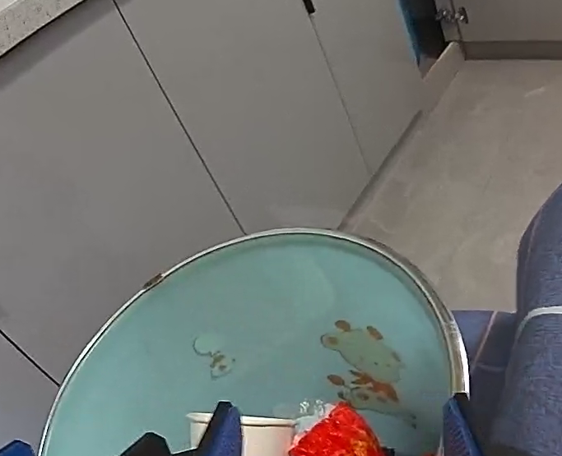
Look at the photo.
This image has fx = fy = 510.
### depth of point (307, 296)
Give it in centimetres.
Approx. 29.8 cm

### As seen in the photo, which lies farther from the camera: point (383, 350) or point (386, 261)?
Point (383, 350)

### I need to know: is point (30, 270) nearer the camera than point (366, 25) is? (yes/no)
Yes

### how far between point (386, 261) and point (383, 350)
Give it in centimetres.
Approx. 8.9 cm

